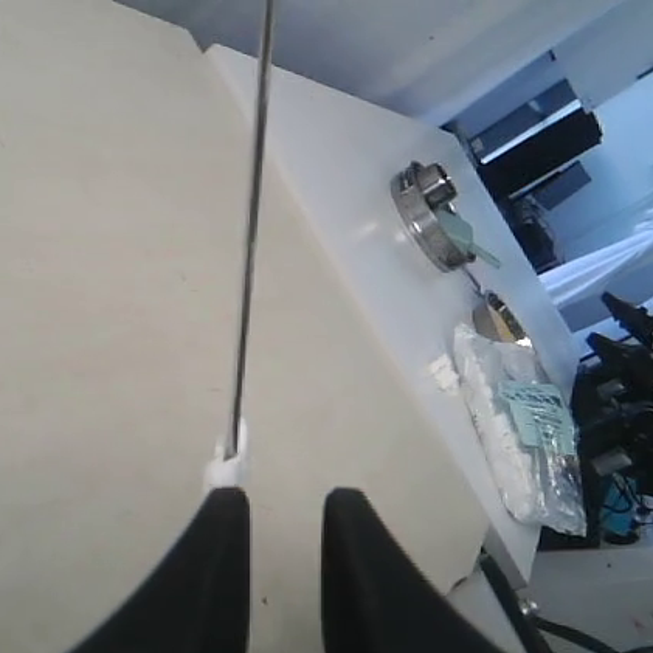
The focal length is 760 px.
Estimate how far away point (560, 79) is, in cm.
480.5
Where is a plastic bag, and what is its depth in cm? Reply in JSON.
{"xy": [520, 411], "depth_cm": 101.5}
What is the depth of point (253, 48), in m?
1.26
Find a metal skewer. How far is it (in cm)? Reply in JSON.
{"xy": [255, 225], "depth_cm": 75.2}
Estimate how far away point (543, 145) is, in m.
5.11
